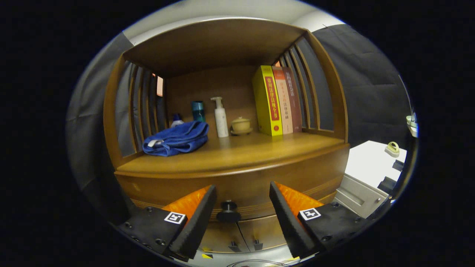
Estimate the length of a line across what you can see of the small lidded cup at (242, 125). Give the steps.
Actual size: about 8.6 cm
Edges: (230, 128), (250, 124)
Size in pixels = sqrt((250 - 230)^2 + (128 - 124)^2) = 20 px
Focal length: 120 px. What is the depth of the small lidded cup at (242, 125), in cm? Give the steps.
Distance from the camera = focal length * actual size / size in pixels = 120 * 8.6 / 20 = 51.6 cm
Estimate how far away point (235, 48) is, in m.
0.332
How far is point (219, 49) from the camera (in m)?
0.332
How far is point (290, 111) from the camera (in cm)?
41.0
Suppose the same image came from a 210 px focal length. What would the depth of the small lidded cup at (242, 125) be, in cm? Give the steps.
Distance from the camera = focal length * actual size / size in pixels = 210 * 8.6 / 20 = 90.3 cm
